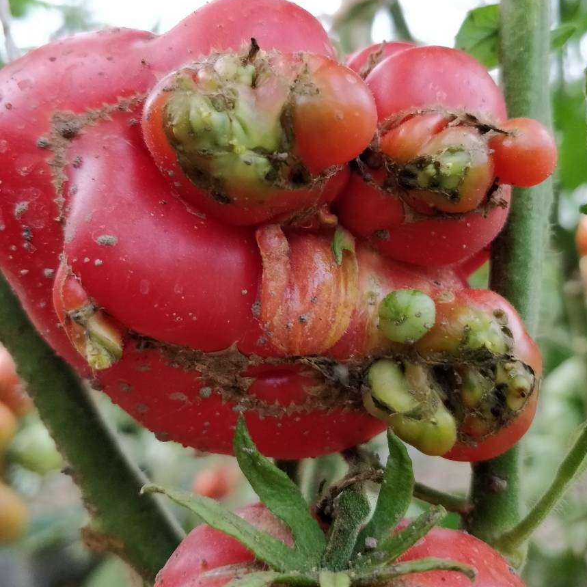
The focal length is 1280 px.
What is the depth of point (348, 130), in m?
0.23
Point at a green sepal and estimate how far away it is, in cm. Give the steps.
Position in the image: (238, 529)
Opposite edges: (143, 486), (308, 568)
Size in the image = sqrt((308 - 143)^2 + (568 - 486)^2) = 184 px
Physical size: about 3.4 cm
Depth = focal length * physical size / size in the image = 1280 * 3.4 / 184 = 23.7 cm
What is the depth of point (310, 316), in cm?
24.5
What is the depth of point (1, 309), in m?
0.30
